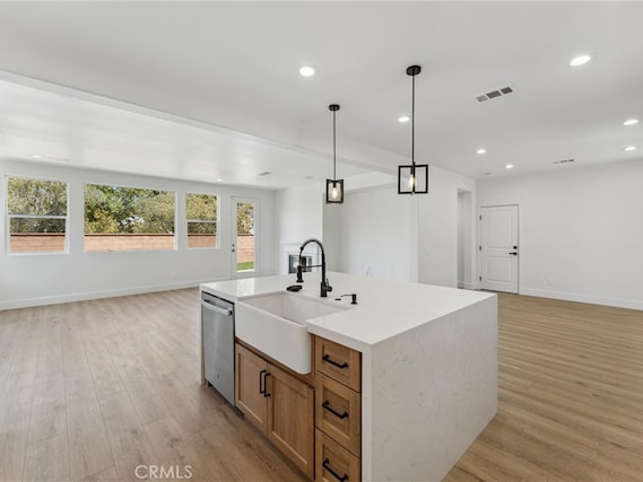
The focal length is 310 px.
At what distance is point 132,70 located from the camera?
2.50m

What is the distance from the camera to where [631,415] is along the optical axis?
217 cm

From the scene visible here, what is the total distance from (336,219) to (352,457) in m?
6.90

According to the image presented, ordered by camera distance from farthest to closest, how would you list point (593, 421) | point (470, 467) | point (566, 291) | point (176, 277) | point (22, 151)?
point (176, 277), point (566, 291), point (22, 151), point (593, 421), point (470, 467)

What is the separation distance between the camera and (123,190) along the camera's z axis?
263 inches

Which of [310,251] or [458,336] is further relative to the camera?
[310,251]

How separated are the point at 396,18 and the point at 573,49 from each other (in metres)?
1.34

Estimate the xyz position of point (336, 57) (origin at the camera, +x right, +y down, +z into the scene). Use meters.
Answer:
(0.11, -1.34, 2.26)

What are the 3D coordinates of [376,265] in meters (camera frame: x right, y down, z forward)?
(1.33, 0.59, 7.27)

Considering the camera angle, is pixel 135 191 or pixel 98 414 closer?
pixel 98 414

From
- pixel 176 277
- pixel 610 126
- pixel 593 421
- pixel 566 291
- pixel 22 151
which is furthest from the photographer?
pixel 176 277

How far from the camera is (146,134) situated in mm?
4004

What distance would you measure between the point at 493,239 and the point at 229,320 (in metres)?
6.48

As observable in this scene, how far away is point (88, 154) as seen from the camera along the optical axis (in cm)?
499

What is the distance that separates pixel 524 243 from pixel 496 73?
5088 mm

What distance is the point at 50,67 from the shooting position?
2265mm

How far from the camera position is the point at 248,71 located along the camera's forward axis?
252 cm

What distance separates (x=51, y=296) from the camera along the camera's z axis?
5.87 meters

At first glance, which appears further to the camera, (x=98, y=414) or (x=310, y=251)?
(x=310, y=251)

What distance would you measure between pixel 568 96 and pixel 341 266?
233 inches

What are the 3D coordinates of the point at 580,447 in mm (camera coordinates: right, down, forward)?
(1633, 1303, 1882)

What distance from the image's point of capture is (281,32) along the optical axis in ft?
6.55

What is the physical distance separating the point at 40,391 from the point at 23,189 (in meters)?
4.58
